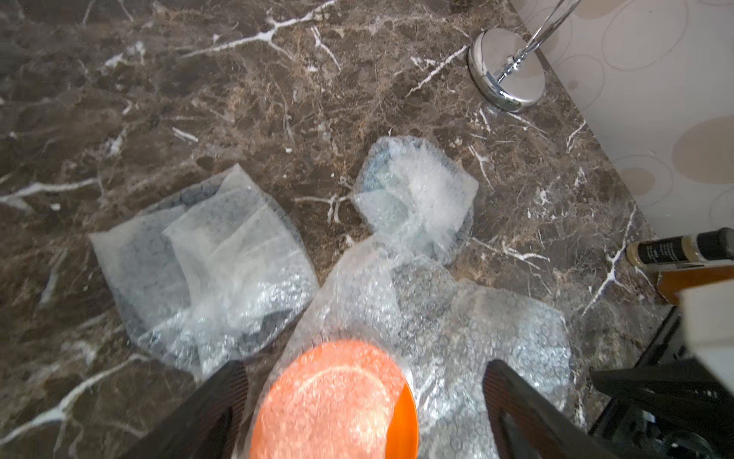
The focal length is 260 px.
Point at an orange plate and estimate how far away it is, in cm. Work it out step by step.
Pixel: (337, 408)
Opposite edges: (265, 399), (413, 399)
Size in the image = 413 - 265 = 148 px
True size ≈ 14.0 cm
Distance from the camera = focal length * true size / size in the image = 260 * 14.0 / 148 = 24.6 cm
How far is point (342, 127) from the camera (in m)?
0.327
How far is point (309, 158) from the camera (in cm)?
30.4
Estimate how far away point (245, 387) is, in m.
0.096
